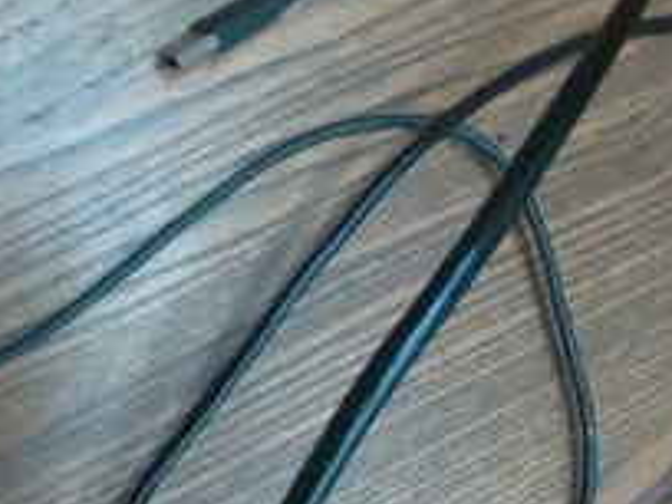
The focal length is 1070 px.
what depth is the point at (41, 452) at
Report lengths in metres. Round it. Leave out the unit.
0.28
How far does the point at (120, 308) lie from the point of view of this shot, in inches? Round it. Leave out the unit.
11
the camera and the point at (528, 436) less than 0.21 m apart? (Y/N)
N
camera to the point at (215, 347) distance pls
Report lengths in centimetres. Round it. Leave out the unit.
30
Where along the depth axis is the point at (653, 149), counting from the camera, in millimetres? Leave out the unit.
340
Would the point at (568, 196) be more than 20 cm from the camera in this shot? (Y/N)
Y
